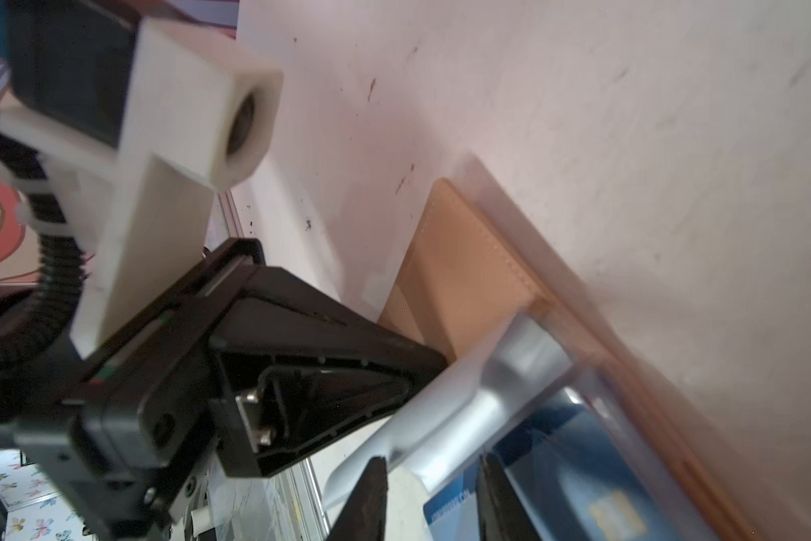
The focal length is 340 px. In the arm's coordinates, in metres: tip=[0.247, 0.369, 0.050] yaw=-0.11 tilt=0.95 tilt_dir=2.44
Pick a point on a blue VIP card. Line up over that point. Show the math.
Blue VIP card: at (558, 475)
Spot straight below the gripper: (465, 453)
Error right in the image ≈ 0.026 m
Error up in the image ≈ 0.001 m
Image right, in the arm's axes = (cos(yaw), sin(yaw)) = (cos(-0.11), sin(-0.11)) = (0.994, -0.110)
Image up, in the arm's axes = (-sin(yaw), cos(yaw)) = (0.110, 0.994)
Move = error right · image right + error up · image up = 0.026 · (0.994, -0.110) + 0.001 · (0.110, 0.994) = (0.026, -0.002) m
Goal = tip + move = (0.247, 0.369) + (0.026, -0.002) = (0.273, 0.367) m
Length of the move = √(0.026² + (-0.002)²) = 0.026 m
Lined up before the move (within 0.02 m)? 0.026 ≥ 0.02, so no
